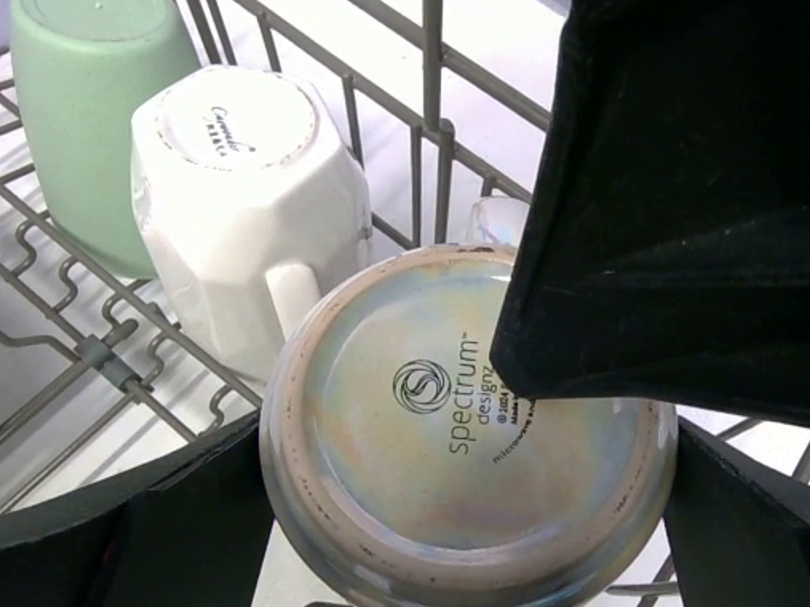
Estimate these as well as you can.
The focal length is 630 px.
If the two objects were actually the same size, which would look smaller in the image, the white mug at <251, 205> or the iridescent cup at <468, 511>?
the white mug
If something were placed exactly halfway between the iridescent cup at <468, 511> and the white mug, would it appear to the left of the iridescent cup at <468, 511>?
yes
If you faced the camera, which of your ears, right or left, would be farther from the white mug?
left
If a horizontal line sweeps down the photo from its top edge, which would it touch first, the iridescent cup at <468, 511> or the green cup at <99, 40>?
the green cup
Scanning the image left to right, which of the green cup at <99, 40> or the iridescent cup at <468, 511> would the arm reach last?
the iridescent cup
